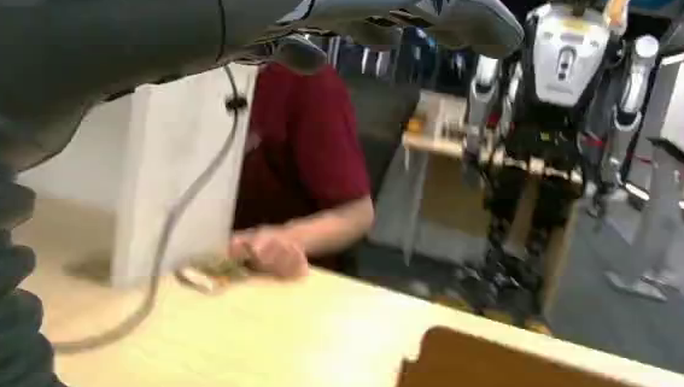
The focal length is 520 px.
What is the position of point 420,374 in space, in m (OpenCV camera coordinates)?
(0.045, 0.103, 0.297)

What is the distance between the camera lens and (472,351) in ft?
0.93

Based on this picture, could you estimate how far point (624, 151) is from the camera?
176.7 cm

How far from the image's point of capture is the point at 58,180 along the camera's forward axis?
76.0cm

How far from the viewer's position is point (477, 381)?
28.6 centimetres

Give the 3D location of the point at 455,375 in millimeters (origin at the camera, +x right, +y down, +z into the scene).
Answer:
(64, 102, 290)

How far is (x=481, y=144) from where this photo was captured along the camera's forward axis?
6.626 ft

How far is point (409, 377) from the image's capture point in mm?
299

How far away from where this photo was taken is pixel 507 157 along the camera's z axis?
1.99m

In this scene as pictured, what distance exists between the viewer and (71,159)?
748mm

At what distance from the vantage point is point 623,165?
1.83m
